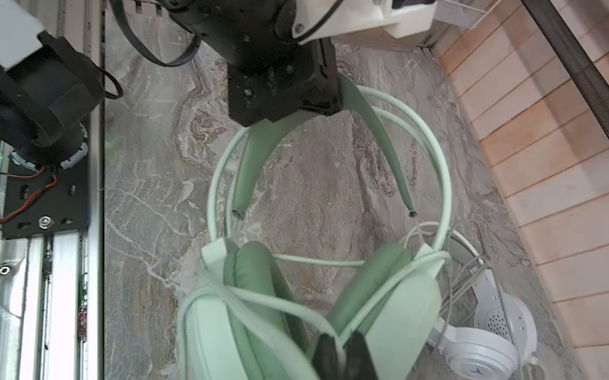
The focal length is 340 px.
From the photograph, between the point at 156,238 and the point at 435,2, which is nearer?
the point at 435,2

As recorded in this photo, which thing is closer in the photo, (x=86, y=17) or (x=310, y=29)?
(x=310, y=29)

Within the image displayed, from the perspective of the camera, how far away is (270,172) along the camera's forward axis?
515mm

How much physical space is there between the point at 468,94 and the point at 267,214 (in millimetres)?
595

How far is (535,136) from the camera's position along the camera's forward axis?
25.57 inches

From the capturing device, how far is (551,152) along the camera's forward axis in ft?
2.053

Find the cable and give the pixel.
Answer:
(277, 306)

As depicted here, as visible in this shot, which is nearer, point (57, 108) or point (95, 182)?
point (57, 108)

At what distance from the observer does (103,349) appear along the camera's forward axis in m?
0.377

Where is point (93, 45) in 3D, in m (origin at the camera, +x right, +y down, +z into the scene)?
(-0.292, -0.193, 0.492)

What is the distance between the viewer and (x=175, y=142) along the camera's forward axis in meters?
0.481

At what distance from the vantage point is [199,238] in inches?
17.52

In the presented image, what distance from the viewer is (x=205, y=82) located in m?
0.534

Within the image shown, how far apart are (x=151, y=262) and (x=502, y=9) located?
2.658 feet

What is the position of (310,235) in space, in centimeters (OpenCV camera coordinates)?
(1.0, 5.9, 49.8)

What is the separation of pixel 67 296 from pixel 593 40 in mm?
854

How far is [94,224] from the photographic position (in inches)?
16.20

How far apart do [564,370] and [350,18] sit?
692 millimetres
